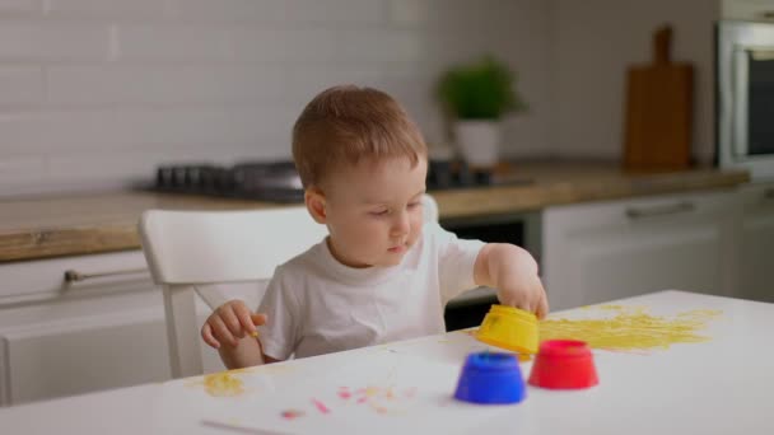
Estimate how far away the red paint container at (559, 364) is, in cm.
158.6
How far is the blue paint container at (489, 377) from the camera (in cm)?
153.3
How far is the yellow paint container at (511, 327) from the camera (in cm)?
168.4
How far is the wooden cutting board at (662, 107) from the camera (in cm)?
359.5
